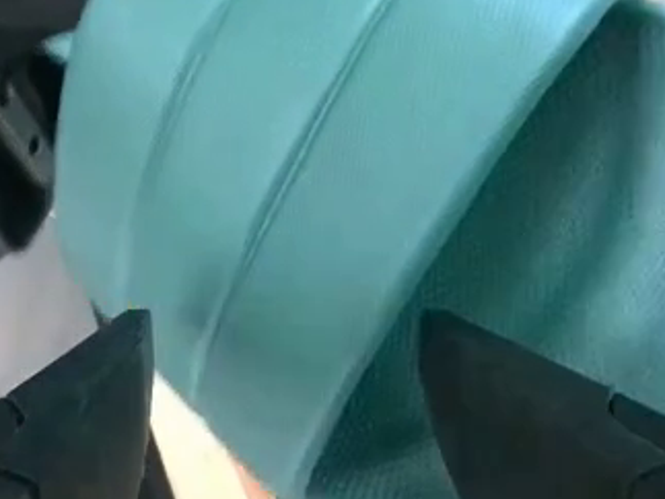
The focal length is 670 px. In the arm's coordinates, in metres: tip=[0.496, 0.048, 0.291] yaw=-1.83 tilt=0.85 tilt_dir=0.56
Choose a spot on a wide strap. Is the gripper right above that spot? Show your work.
Wide strap: pixel (303, 165)
Spot straight below the gripper: (303, 337)
Gap right in the image ≈ 0.009 m
Gap up in the image ≈ 0.024 m
Image right, in the arm's axes = (cos(yaw), sin(yaw)) = (cos(-1.83), sin(-1.83)) = (-0.256, -0.967)
Image up, in the arm's axes = (-sin(yaw), cos(yaw)) = (0.967, -0.256)
Move = gap right * image right + gap up * image up = 0.009 * (-0.256, -0.967) + 0.024 * (0.967, -0.256) = (0.021, -0.015) m
New position = tip + move = (0.496, 0.048) + (0.021, -0.015) = (0.517, 0.033) m
Length of the move = sqrt(0.021^2 + (-0.015)^2) = 0.026 m
Lined up (within 0.02 m)? 0.026 >= 0.02, so no
